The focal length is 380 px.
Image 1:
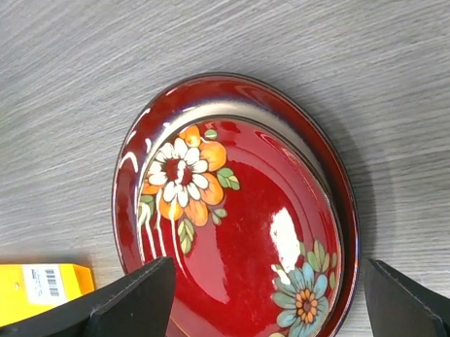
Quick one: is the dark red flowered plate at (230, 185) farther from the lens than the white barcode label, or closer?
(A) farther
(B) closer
(B) closer
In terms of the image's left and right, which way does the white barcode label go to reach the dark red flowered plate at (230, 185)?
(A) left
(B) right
(B) right
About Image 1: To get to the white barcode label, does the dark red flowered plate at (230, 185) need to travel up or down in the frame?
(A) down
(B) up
(A) down
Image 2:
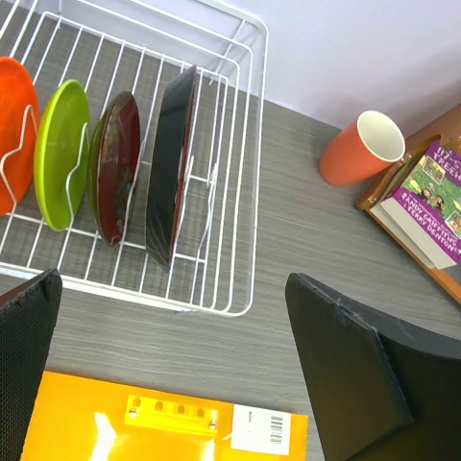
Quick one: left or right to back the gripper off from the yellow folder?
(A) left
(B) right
(B) right
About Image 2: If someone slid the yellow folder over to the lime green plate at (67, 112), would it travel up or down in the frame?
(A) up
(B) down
(A) up
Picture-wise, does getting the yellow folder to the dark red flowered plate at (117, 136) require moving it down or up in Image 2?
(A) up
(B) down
(A) up
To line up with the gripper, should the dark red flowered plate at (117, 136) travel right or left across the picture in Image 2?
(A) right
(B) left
(A) right
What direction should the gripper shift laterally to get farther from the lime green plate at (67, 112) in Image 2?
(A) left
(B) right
(B) right
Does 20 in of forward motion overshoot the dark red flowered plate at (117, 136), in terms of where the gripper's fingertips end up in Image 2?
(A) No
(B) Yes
(B) Yes
